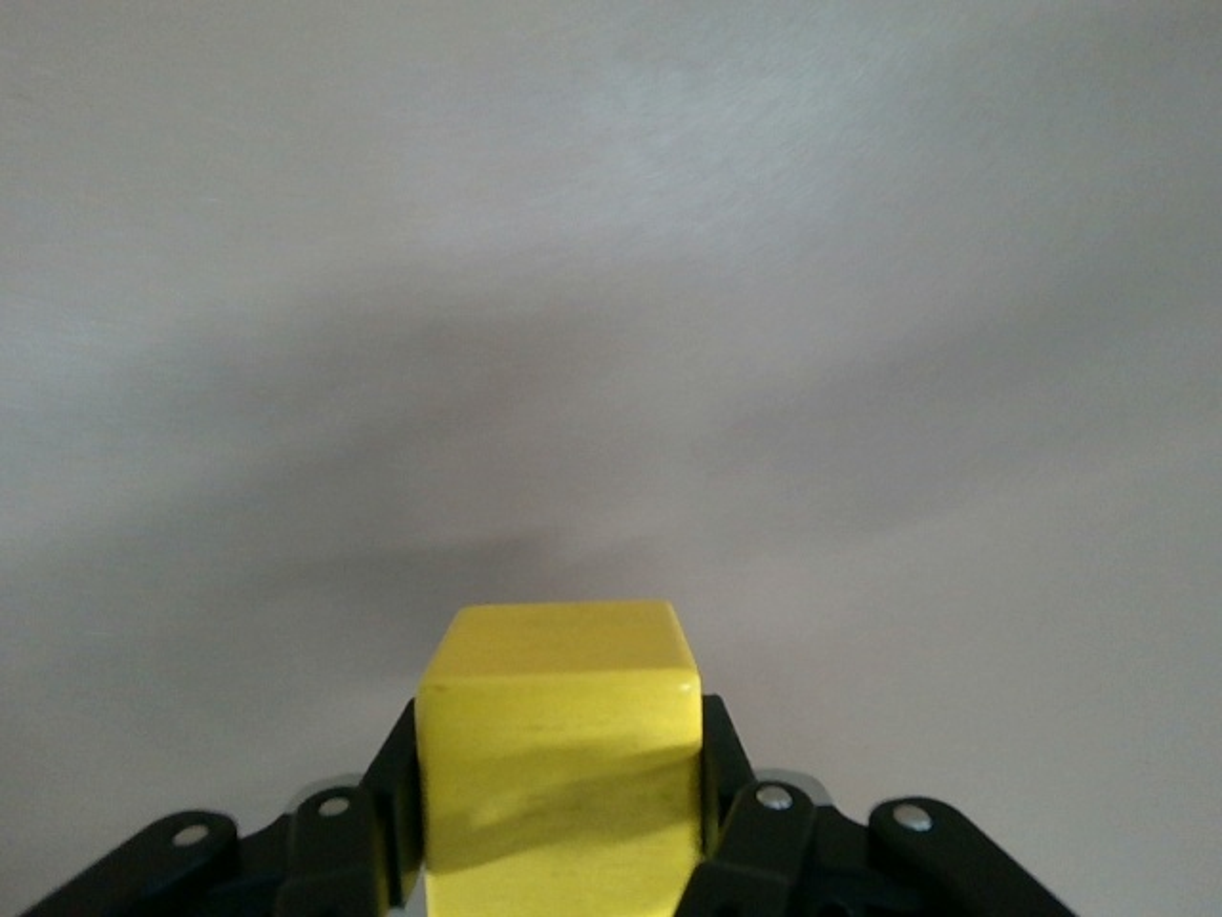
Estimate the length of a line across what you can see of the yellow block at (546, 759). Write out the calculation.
Physical size ~ 4.8 cm
Endpoints: (421, 759), (697, 759)
Size in pixels = 697 - 421 = 276 px
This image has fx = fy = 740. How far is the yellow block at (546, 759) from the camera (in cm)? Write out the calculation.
Distance from the camera = focal length * physical size / size in pixels = 740 * 4.8 / 276 = 12.9 cm
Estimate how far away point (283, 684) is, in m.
0.282
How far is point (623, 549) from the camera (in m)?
0.276
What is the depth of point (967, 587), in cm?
29.1
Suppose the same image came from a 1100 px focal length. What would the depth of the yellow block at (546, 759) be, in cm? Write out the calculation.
Distance from the camera = focal length * physical size / size in pixels = 1100 * 4.8 / 276 = 19.1 cm
